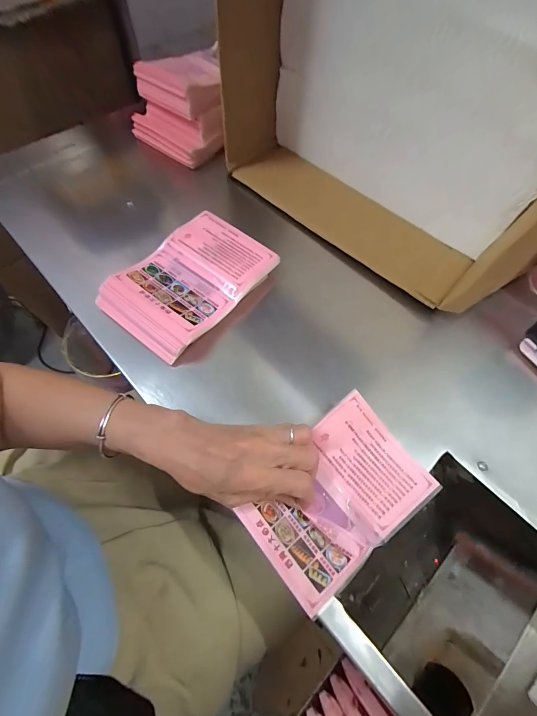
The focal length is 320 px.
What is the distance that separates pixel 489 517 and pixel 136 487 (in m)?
0.461

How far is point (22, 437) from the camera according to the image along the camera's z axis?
313 millimetres

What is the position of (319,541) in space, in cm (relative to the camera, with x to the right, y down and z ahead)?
(4.6, 16.3, 28.9)

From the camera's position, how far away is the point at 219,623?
0.388m

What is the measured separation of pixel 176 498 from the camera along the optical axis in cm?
49.5

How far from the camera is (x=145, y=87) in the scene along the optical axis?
1.571 ft

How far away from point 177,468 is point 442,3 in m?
0.578

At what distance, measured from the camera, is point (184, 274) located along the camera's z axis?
15.18 inches

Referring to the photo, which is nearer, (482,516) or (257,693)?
(482,516)

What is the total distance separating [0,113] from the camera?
0.609 metres

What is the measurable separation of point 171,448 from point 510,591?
0.402 m

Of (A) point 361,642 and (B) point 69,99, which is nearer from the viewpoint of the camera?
(A) point 361,642

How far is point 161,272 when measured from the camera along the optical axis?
0.383 metres

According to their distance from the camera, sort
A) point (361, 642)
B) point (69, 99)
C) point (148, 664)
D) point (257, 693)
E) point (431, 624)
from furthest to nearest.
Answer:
1. point (257, 693)
2. point (69, 99)
3. point (431, 624)
4. point (148, 664)
5. point (361, 642)

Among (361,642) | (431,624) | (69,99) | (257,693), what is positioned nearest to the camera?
(361,642)

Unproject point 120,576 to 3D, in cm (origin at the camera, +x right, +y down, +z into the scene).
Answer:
(-17.3, 25.5, 37.9)

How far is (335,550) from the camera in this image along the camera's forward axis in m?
0.286

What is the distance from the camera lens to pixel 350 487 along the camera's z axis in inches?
12.16

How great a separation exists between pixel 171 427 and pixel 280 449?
0.099 m

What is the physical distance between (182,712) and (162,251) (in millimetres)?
514

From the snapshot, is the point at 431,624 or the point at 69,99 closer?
the point at 431,624

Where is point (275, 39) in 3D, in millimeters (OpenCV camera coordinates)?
(6, -303, 309)

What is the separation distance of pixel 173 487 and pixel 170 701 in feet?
0.743
